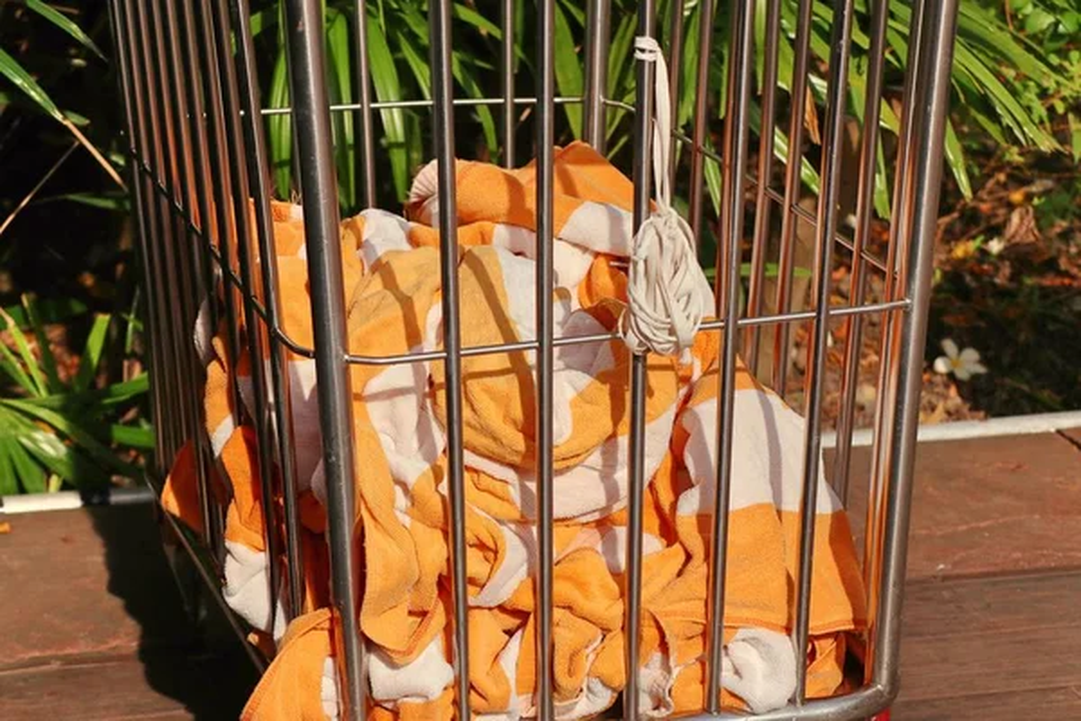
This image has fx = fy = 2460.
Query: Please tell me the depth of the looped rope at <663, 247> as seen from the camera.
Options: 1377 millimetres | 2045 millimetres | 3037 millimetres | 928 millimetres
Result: 2045 millimetres
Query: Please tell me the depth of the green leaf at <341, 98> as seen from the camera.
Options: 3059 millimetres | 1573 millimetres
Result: 3059 millimetres
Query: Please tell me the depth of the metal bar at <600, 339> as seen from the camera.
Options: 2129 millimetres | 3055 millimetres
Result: 2129 millimetres
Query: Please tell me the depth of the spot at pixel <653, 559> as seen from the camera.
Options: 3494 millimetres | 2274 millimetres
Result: 2274 millimetres
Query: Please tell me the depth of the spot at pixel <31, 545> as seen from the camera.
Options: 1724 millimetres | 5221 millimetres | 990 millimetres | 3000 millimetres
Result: 3000 millimetres
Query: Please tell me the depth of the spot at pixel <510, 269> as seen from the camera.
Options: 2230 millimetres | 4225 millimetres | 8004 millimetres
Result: 2230 millimetres
